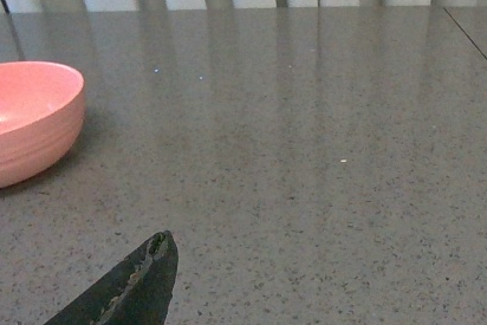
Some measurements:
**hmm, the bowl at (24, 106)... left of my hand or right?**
left

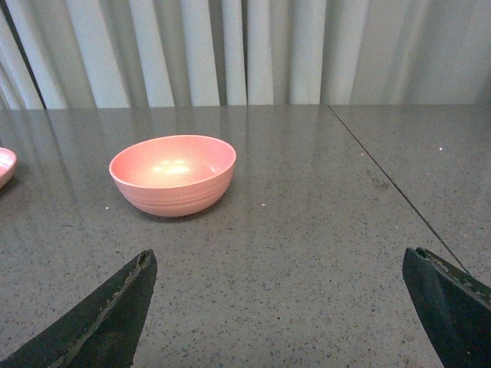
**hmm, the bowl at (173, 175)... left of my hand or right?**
left

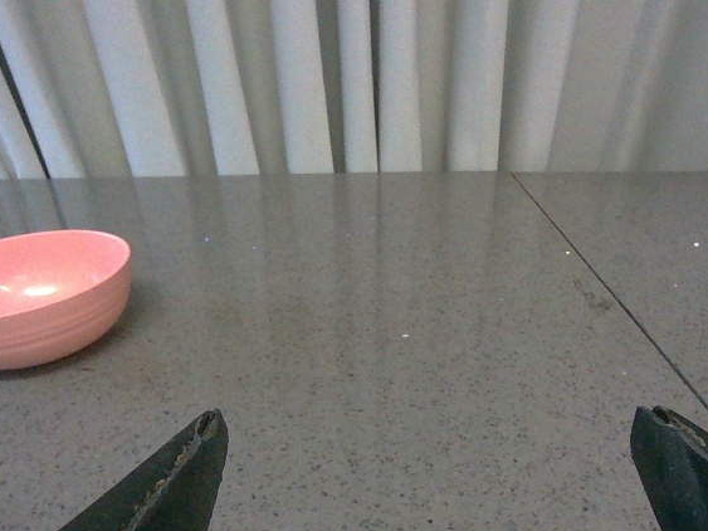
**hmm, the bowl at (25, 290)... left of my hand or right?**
left

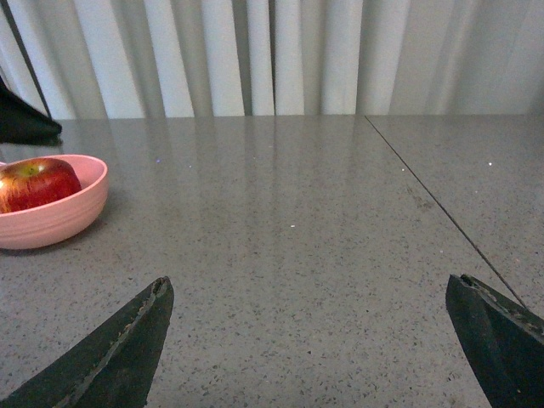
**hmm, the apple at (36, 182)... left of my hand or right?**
left

